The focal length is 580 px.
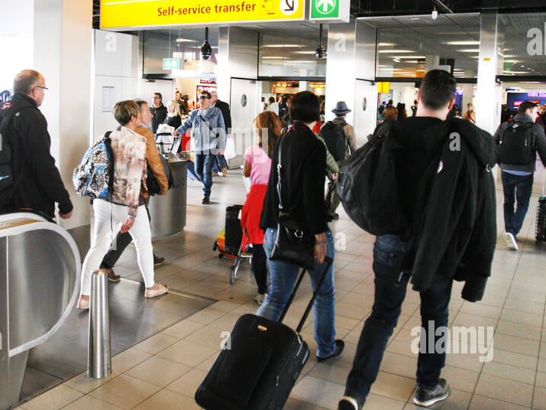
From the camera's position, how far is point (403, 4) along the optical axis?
1534cm

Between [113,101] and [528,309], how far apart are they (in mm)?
6348

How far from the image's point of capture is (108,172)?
178 inches

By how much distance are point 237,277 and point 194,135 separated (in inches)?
173

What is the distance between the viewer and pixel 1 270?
3008mm

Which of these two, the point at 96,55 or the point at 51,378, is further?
the point at 96,55

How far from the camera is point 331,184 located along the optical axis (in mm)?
4470

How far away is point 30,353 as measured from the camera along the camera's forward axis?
3.88 meters

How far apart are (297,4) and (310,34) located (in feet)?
44.4

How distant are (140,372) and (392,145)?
2115 millimetres

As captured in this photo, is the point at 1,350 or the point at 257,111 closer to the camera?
the point at 1,350

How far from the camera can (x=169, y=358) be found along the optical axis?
3.92 metres

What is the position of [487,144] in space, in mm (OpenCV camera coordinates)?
(1072, -309, 2992)

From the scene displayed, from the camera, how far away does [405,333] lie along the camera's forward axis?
185 inches

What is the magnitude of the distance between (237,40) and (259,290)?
12.0 metres

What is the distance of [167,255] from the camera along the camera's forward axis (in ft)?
21.8

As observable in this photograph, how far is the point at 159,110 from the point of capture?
11797 mm

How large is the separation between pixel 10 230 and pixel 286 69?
52.3ft

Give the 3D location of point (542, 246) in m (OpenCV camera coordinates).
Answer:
(3.56, 0.54, 8.04)

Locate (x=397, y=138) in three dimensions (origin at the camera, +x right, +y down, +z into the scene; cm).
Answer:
(64, -34, 304)

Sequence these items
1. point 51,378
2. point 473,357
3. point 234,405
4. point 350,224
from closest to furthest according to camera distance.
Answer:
point 234,405 < point 51,378 < point 473,357 < point 350,224

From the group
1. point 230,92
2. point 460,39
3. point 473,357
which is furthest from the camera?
point 460,39

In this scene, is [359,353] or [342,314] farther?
[342,314]
